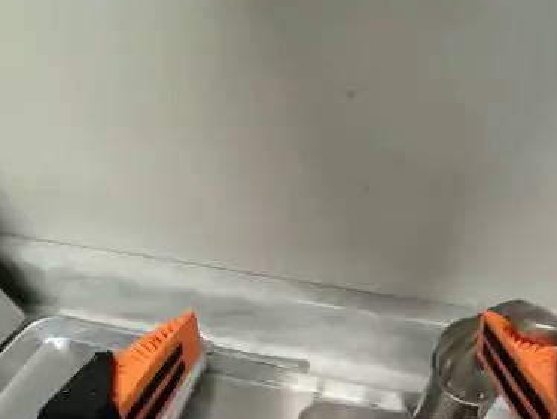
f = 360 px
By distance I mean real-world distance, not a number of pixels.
pixel (163, 409) to pixel (100, 166) straight line ... 246 mm
pixel (100, 166) depth (from camera) ... 337 mm
Distance (pixel (90, 410), pixel (57, 33)) ... 249 mm
pixel (124, 416) depth ... 123 mm
